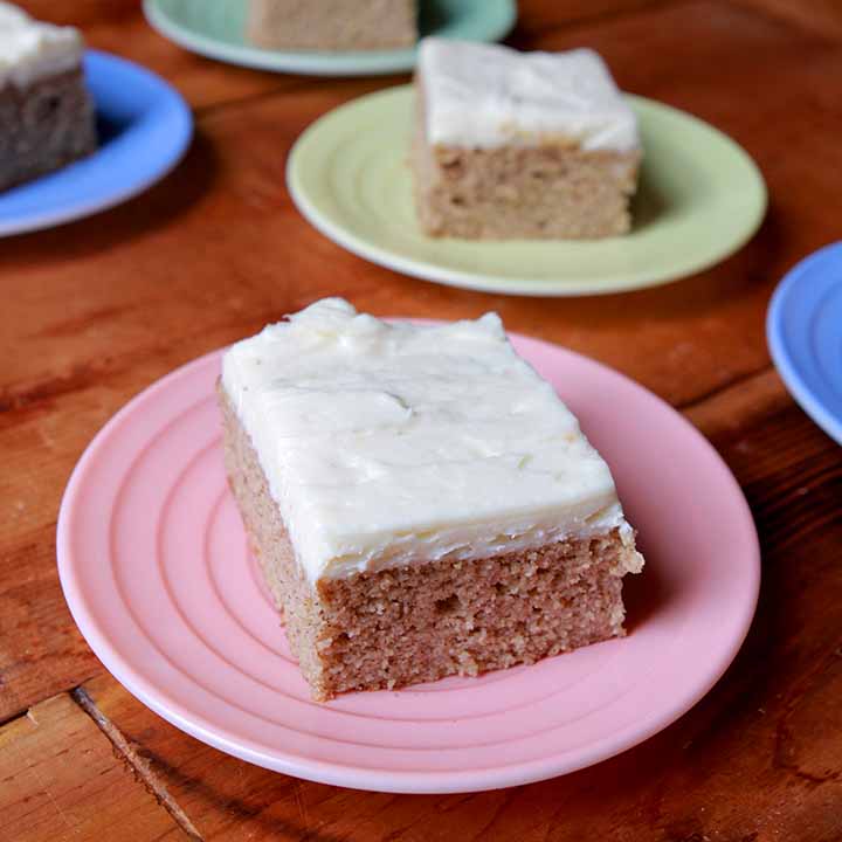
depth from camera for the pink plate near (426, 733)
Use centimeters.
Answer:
Approximately 39.9 cm.
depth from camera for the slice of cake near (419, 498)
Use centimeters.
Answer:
Approximately 40.0 cm.
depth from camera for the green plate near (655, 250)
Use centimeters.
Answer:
Approximately 60.6 cm.
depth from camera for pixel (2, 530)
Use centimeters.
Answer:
Approximately 47.1 cm.
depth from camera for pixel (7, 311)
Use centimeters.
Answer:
Approximately 56.2 cm.
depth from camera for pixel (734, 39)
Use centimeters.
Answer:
Approximately 82.9 cm.
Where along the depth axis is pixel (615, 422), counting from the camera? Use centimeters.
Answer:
49.3 cm.
